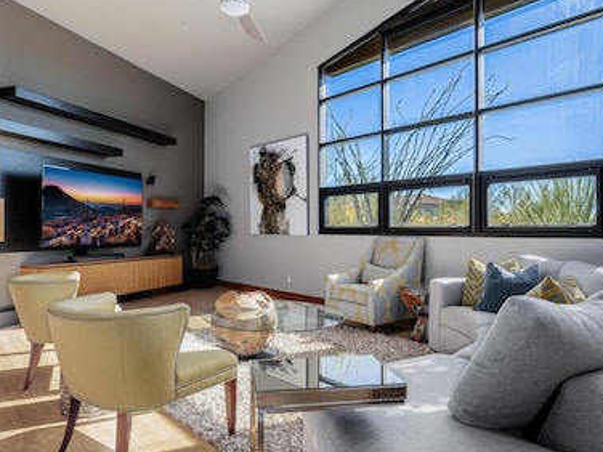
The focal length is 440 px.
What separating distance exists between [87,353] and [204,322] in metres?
2.96

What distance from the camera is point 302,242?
6.37m

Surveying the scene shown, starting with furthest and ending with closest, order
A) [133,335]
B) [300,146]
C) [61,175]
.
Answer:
1. [300,146]
2. [61,175]
3. [133,335]

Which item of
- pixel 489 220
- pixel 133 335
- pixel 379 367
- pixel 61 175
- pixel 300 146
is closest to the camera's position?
pixel 379 367

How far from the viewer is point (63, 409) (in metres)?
2.57

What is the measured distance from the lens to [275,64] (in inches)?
266

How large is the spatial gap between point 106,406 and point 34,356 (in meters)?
1.48

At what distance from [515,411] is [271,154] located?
229 inches

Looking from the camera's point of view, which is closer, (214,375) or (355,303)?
(214,375)

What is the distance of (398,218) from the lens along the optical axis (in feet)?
17.3

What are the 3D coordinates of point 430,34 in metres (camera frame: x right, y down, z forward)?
(1.43, -2.13, 4.94)

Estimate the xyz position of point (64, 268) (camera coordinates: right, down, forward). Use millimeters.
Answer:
(-2811, 507, 5133)

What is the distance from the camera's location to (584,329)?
49.2 inches

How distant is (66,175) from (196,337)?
2.87 meters

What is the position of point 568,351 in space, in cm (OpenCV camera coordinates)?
(73, 34, 120)

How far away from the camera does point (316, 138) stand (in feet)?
20.1

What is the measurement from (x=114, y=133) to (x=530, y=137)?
17.4 feet

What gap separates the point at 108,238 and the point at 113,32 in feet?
8.93

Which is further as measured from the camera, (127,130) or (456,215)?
(127,130)

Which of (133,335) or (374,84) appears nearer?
(133,335)

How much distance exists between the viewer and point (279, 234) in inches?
263

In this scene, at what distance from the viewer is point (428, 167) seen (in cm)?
493

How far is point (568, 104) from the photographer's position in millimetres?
3911
